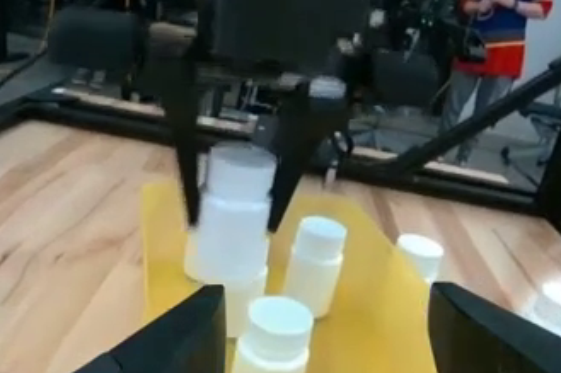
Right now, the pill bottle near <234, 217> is 0.182 metres from the gripper tips.
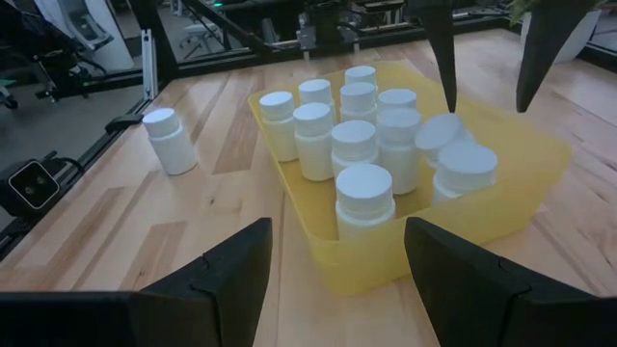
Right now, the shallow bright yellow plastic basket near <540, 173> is 0.158 metres from the gripper tips.
